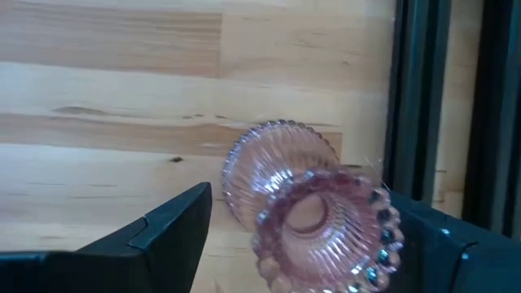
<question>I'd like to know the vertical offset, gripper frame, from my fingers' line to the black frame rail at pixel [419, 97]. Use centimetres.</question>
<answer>3.1 up</answer>
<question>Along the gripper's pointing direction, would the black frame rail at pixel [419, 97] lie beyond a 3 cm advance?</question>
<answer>Yes.</answer>
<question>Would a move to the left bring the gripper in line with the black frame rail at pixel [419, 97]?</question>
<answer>No.</answer>
